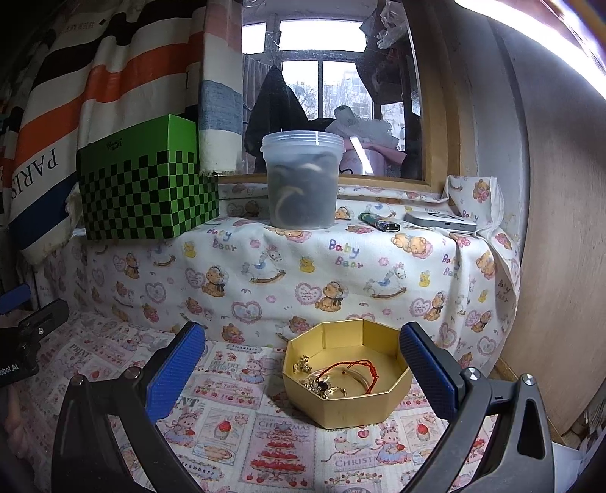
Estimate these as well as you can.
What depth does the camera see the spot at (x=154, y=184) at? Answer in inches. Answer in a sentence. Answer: Relative to the camera, the spot at (x=154, y=184) sits at a depth of 7.8 inches.
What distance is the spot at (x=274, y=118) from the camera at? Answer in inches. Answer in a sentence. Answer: The spot at (x=274, y=118) appears at a camera distance of 20.4 inches.
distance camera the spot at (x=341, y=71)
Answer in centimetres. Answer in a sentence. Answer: Measured from the camera, the spot at (x=341, y=71) is 119.6 centimetres away.
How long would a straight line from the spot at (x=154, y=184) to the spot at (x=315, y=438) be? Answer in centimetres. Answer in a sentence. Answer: The direct distance between the spot at (x=154, y=184) and the spot at (x=315, y=438) works out to 28.2 centimetres.
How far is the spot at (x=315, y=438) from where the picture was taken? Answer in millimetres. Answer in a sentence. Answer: Seen from the camera, the spot at (x=315, y=438) lies at a depth of 147 millimetres.
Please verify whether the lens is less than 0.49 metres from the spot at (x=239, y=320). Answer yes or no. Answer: Yes.
